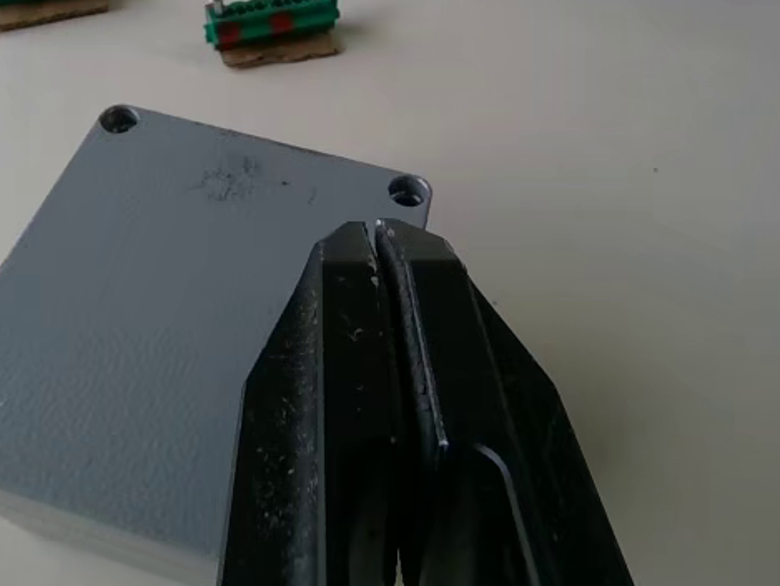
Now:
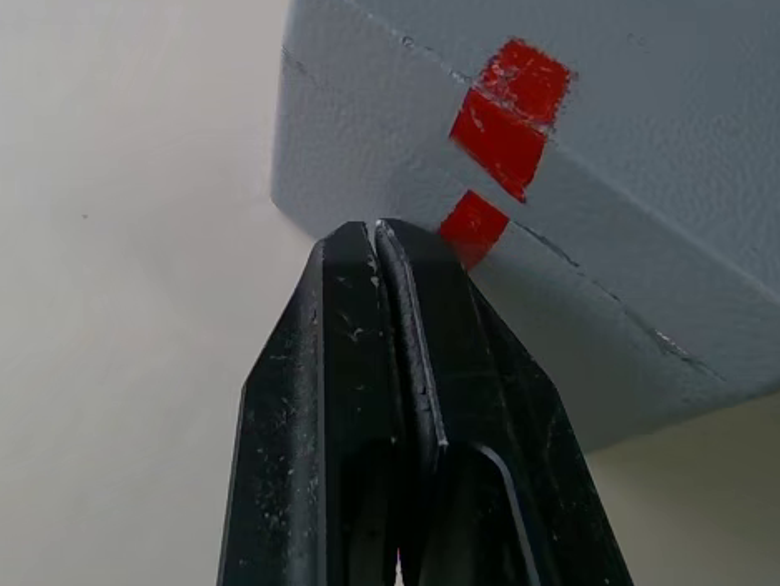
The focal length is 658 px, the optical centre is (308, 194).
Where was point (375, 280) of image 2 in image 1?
on the gripper
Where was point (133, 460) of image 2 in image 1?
out of view
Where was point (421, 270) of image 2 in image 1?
on the gripper
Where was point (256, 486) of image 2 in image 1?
on the gripper
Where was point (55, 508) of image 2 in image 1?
out of view
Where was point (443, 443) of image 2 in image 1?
on the gripper
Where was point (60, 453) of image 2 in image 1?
out of view
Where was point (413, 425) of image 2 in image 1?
on the gripper
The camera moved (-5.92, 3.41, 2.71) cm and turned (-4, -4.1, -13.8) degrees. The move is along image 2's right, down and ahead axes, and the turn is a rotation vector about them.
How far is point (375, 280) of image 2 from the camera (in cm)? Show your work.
Same point in image 1: it moves with the camera, so can't triangulate
Estimated depth: about 7.7 cm
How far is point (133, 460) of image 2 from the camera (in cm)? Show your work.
Same point in image 1: out of view, so can't triangulate
Estimated depth: about 10.4 cm
